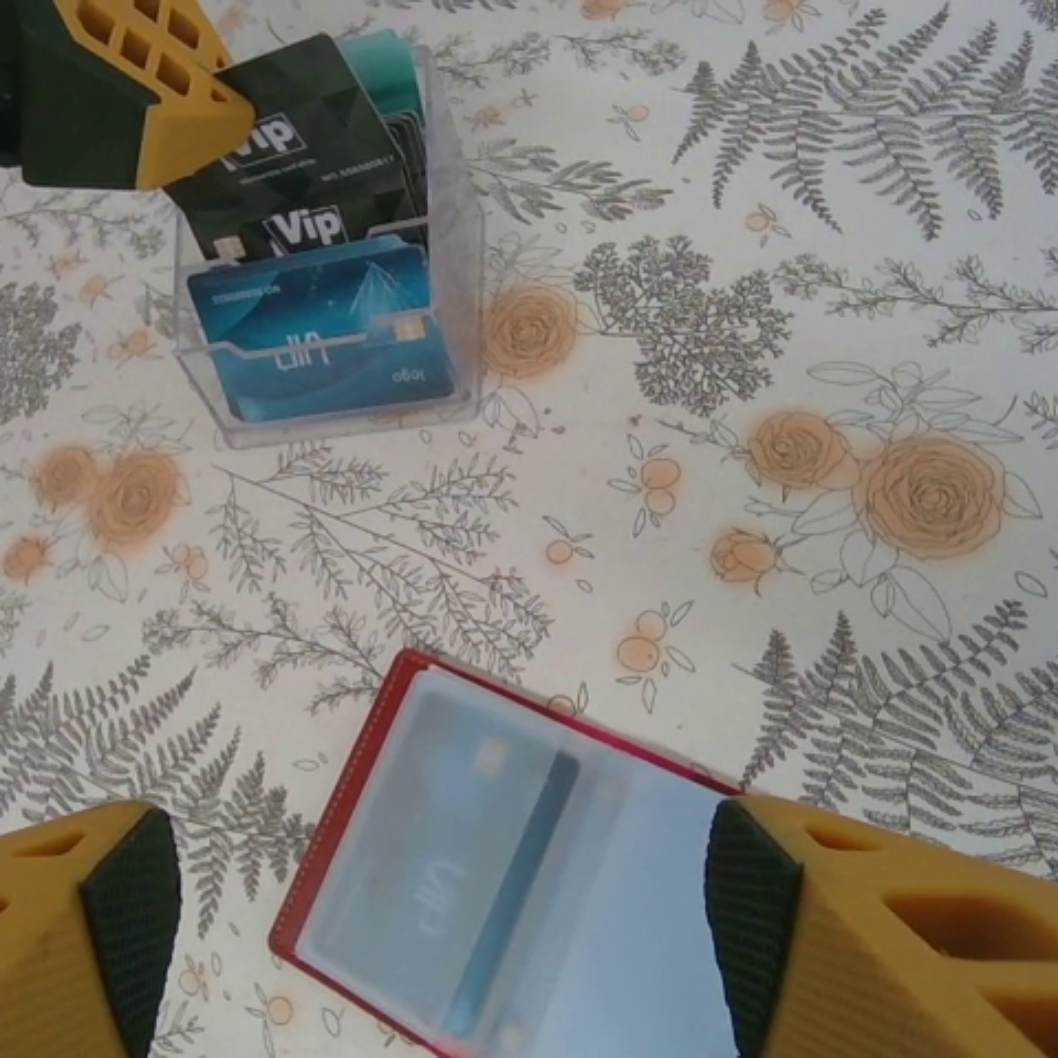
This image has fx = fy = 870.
* **the blue credit card at (x=355, y=296)_width:** 6 centimetres
* **depth reading for the blue credit card at (x=355, y=296):** 30 centimetres
